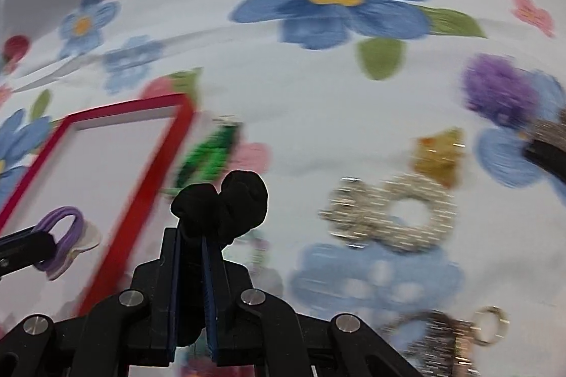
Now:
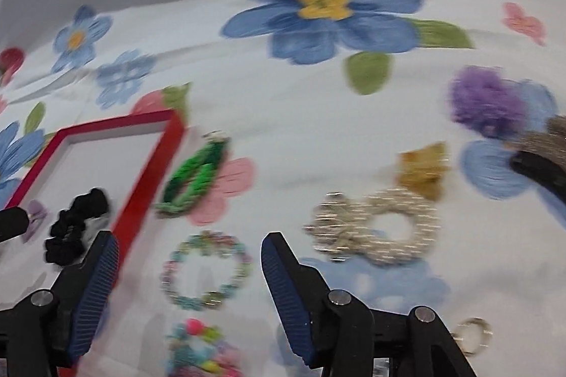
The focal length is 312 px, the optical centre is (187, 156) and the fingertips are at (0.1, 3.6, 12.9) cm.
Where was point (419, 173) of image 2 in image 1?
[435, 159]
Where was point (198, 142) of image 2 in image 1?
[210, 126]
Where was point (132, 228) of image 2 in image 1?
[142, 213]
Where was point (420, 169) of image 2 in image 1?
[435, 155]
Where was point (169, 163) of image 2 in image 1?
[179, 148]
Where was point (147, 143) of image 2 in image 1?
[157, 128]
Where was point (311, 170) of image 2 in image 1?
[326, 154]
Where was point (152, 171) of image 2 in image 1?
[163, 156]
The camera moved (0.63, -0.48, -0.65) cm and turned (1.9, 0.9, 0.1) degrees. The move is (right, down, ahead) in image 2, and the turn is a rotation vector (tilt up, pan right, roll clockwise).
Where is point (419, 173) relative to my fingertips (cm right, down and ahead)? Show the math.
Same point in image 1: (435, 159)
Lens distortion: too large to triangulate
Depth by eye ≈ 16.7 cm
Right of the camera ≈ 15.7 cm
Down from the camera ≈ 1.1 cm
From the fingertips = (right, down, depth) − fingertips = (15.7, 1.1, 16.7) − (0.1, 3.6, 12.9) = (15.6, -2.5, 3.8) cm
Between the fingers? no
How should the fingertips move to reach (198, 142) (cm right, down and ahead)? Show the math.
Same point in image 1: (210, 126)
Lens distortion: small
Corrected for the turn = (210, 126) rotated by (-1.9, -0.9, -0.1) degrees = (205, 136)
Shift in x = 205 − 198 = 7 px, too small to triangulate
Depth by eye ≈ 31.0 cm
Right of the camera = (x − centre x) × depth ÷ focal length = (198 − 187) × 31.0 ÷ 312 = 1.1 cm
Down from the camera = (y − centre y) × depth ÷ focal length = (142 − 156) × 31.0 ÷ 312 = -1.4 cm
From the fingertips = (right, down, depth) − fingertips = (1.1, -1.4, 31.0) − (0.1, 3.6, 12.9) = (1.0, -5.0, 18.1) cm
Between the fingers? no
